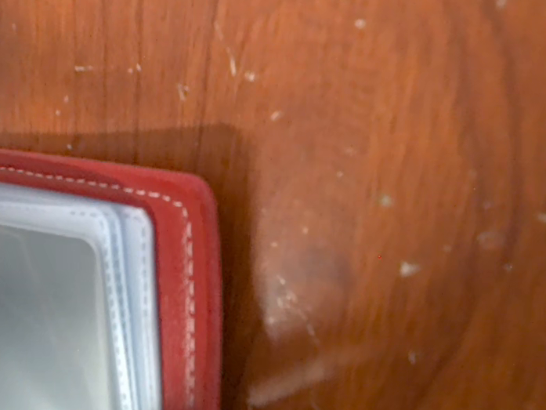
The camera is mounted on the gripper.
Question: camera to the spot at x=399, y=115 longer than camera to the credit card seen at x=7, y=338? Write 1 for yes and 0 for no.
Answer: 0

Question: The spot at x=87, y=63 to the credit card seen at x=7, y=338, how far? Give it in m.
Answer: 0.052 m.

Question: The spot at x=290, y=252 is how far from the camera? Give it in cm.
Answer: 8.4 cm.

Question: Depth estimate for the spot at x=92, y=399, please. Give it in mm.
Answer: 93 mm.

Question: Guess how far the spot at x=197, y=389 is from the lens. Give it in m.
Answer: 0.089 m.

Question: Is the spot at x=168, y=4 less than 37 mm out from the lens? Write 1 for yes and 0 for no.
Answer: 0

